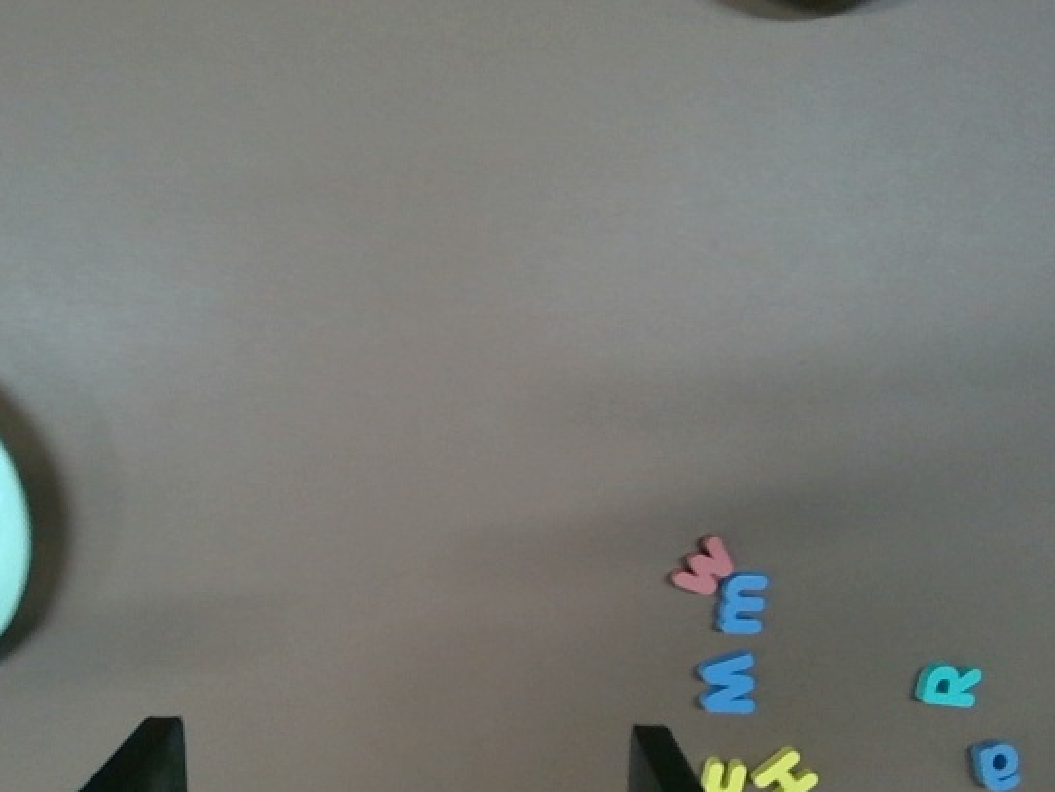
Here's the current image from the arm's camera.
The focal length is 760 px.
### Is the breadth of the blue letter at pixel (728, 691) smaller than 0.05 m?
Yes.

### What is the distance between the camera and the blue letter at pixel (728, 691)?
18.0 in.

